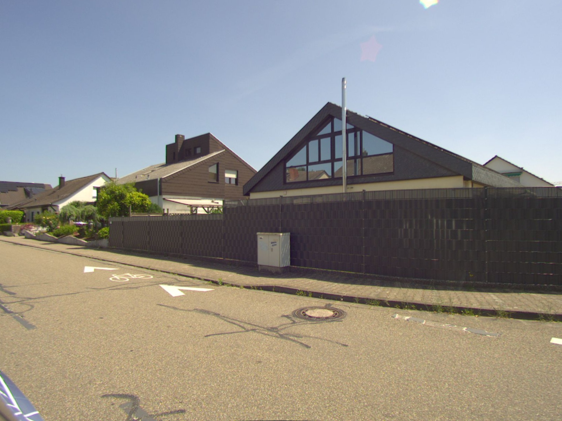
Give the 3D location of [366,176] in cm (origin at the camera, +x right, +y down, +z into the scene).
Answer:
(376, -143, 1538)

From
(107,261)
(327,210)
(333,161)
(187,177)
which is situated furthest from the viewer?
(187,177)

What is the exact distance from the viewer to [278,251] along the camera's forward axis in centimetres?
893

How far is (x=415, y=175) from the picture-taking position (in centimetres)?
1391

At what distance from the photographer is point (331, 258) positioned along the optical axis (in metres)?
8.36

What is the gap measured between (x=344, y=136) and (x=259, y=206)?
7232mm

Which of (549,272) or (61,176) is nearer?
(549,272)

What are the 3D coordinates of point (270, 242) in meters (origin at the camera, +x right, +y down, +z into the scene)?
(-0.25, 0.81, 9.06)

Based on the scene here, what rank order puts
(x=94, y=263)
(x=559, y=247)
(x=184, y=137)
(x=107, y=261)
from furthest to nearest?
(x=184, y=137), (x=107, y=261), (x=94, y=263), (x=559, y=247)

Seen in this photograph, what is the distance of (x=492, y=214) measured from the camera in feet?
22.1

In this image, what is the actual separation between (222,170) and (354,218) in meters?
20.3

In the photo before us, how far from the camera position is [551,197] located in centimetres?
648

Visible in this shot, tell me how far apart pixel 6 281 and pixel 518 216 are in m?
10.7

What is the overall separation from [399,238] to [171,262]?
6981 mm

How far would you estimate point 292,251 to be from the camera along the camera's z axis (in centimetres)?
914

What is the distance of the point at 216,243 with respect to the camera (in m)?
11.4

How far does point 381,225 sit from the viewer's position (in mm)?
7539

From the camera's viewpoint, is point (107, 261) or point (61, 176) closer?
point (107, 261)

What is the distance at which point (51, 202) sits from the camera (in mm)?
38098

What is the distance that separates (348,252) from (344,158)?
8.29 m

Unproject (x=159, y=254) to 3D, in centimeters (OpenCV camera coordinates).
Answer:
(-446, 157, 1293)

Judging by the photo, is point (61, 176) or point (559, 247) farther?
point (61, 176)

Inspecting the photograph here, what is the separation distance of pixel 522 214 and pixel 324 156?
10.9m
